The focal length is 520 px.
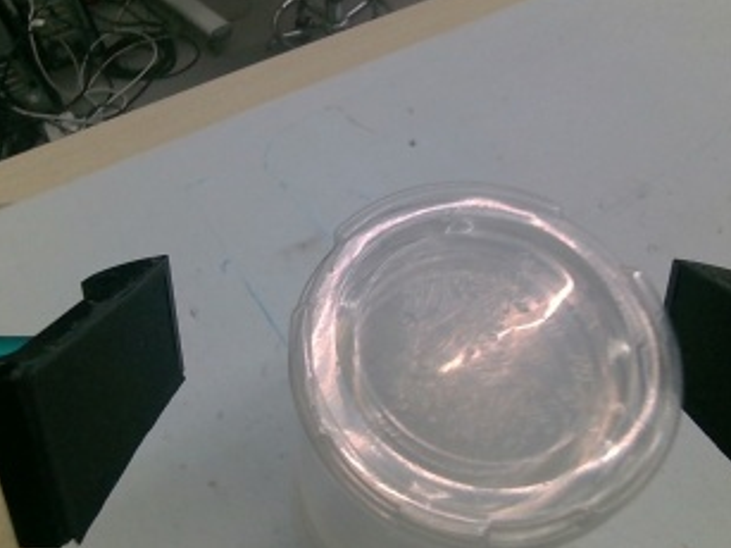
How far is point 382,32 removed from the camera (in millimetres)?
455

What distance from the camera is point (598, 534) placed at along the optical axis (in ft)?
0.717

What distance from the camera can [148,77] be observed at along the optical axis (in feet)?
4.506

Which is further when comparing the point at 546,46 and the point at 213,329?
the point at 546,46

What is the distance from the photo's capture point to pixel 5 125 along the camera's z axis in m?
1.191

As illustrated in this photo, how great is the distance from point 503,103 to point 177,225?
0.791 feet

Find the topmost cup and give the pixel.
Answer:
[484, 372]

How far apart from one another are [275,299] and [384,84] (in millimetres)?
195

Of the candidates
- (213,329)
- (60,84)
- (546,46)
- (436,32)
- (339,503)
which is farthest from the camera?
(60,84)

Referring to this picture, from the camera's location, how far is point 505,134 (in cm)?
35.4

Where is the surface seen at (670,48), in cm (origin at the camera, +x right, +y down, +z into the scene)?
(24.5, -18.1, 41.0)

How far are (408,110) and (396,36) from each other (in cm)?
12.4

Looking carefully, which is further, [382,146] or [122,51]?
[122,51]

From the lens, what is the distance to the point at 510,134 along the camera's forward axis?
35.4 centimetres

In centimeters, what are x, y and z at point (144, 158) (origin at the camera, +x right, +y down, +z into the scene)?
(-14.7, -7.7, 34.2)

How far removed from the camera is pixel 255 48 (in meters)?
1.461

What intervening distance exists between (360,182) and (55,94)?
4.055 feet

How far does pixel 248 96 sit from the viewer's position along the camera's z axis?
40.7 centimetres
